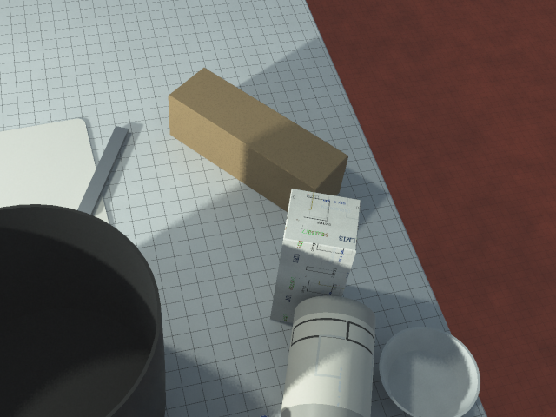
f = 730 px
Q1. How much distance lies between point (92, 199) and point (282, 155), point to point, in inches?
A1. roughly 7.2 in

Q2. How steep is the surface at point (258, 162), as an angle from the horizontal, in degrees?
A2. roughly 90°

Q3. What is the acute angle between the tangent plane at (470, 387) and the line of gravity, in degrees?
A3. roughly 24°

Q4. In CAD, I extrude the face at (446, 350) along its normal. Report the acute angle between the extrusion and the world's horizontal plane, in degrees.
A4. roughly 25°

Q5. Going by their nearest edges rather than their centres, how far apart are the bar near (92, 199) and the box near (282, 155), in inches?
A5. roughly 1.6 in

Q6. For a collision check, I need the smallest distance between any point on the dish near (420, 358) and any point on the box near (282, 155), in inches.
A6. roughly 5.5 in

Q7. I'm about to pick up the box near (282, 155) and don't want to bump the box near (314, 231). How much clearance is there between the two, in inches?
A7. roughly 2.2 in

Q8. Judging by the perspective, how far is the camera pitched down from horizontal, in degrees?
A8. roughly 53°

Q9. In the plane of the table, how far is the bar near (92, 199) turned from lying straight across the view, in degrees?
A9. roughly 79°

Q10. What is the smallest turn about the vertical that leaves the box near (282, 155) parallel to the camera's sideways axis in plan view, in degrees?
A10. roughly 37°

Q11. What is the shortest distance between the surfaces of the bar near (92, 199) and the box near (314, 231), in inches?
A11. roughly 7.1 in

